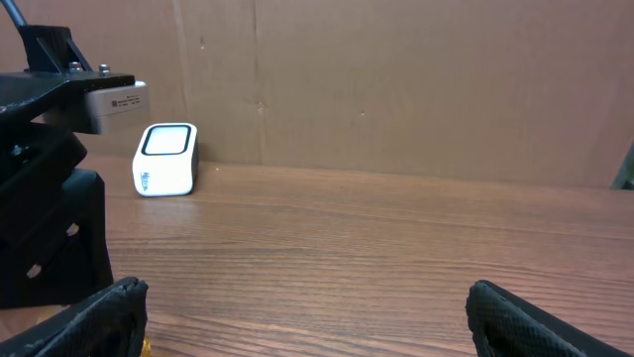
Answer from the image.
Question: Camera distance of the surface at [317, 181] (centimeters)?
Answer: The surface at [317, 181] is at a depth of 58.2cm.

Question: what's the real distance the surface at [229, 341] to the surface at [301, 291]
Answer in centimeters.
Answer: Between the surface at [229, 341] and the surface at [301, 291], the distance is 8.9cm.

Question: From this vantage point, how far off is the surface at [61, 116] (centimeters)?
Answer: Measured from the camera, the surface at [61, 116] is 16.5cm away.

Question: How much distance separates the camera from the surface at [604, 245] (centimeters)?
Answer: From where the picture was taken, the surface at [604, 245] is about 43.2cm away.

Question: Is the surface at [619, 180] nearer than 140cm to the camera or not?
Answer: Yes

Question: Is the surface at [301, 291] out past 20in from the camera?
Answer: No

